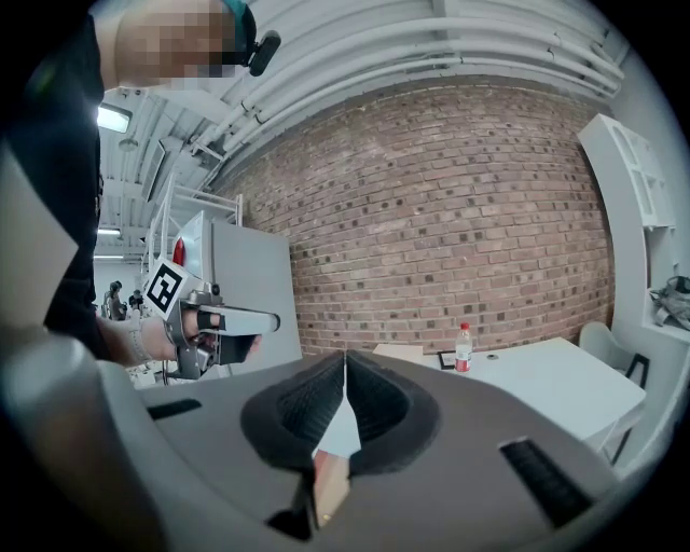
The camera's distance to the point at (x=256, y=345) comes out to 217 mm.
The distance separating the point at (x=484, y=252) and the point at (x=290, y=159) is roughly 1436 mm.
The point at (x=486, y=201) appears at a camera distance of 621 mm.
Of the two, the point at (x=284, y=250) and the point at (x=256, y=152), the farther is the point at (x=256, y=152).
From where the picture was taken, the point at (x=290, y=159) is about 1062 mm away.
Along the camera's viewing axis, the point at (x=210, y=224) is 529 mm out.
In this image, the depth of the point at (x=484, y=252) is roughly 650 mm.
